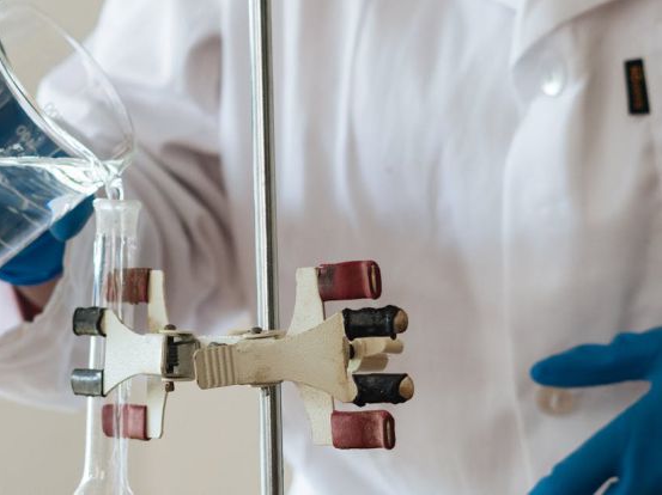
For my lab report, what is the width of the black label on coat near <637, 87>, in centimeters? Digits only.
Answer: 1.0
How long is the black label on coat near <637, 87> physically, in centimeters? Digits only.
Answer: 2.9
